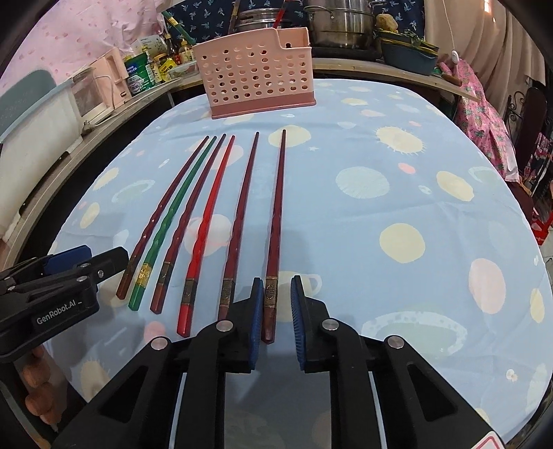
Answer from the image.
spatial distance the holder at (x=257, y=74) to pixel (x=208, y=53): 9 cm.
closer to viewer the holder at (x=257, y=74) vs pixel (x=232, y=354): Pixel (x=232, y=354).
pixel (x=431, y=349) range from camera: 9 cm.
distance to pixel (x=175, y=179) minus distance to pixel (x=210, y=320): 10 cm.
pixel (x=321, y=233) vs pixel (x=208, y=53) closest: Pixel (x=321, y=233).
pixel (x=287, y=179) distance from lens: 19 cm.
